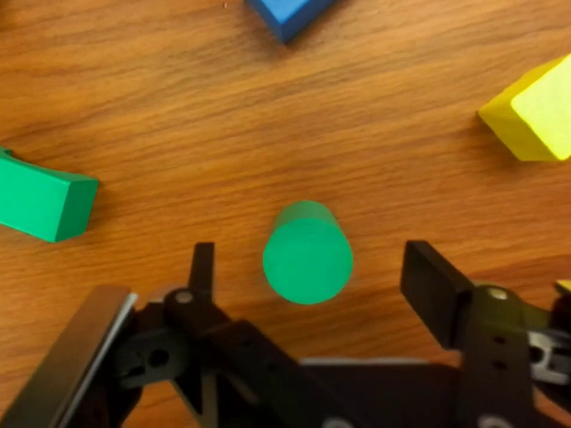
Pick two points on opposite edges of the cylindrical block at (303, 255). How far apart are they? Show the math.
Real size ≈ 3.1 cm
Edge pixels: (266, 276), (343, 233)
Apparent size = √((343 - 266)² + (276 - 233)²) = 88 px
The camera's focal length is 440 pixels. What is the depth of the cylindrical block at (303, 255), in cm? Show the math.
Depth = focal length × real size / apparent size = 440 × 3.1 / 88 = 15.5 cm
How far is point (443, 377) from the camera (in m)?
0.09
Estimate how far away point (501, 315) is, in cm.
10.8
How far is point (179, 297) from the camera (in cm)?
11.8
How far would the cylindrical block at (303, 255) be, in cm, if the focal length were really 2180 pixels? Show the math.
Depth = focal length × real size / apparent size = 2180 × 3.1 / 88 = 76.8 cm
